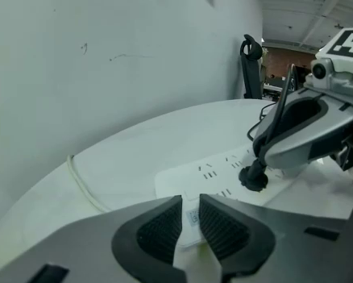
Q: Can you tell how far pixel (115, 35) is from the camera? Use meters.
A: Depth: 0.222 meters.
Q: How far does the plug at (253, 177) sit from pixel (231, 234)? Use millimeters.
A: Somewhere around 75 millimeters.
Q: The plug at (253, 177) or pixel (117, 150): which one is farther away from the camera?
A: The more distant is pixel (117, 150).
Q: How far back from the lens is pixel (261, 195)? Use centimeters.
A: 11.7 centimeters or so.
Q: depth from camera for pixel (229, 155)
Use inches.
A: It's about 6.3 inches away.
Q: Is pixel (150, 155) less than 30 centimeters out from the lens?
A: Yep
